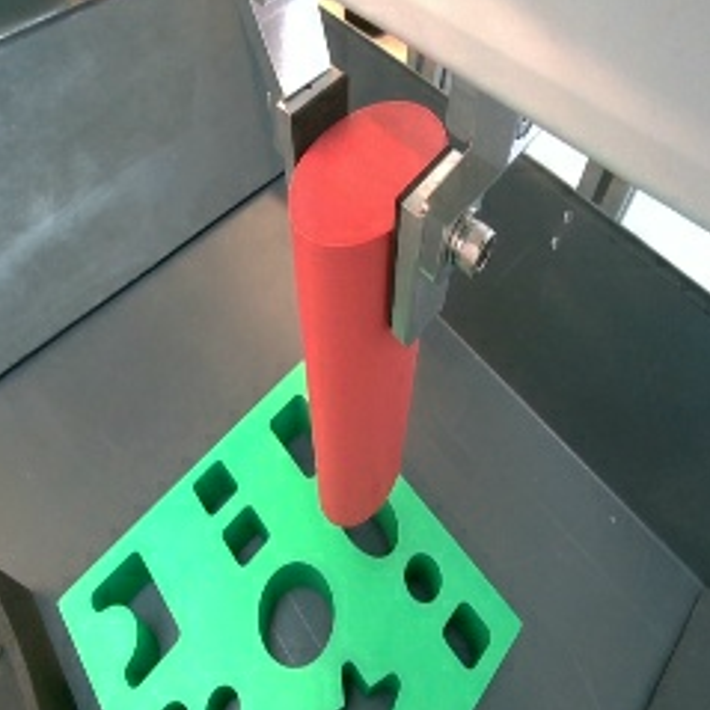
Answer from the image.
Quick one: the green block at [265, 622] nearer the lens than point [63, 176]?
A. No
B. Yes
B
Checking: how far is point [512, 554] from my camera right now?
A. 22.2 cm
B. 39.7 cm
B
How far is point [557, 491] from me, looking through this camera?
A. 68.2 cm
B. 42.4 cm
B
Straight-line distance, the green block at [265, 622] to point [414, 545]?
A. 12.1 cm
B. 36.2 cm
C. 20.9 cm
A
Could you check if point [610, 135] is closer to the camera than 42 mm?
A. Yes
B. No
B
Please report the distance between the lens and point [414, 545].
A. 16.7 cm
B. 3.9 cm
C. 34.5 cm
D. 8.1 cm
C
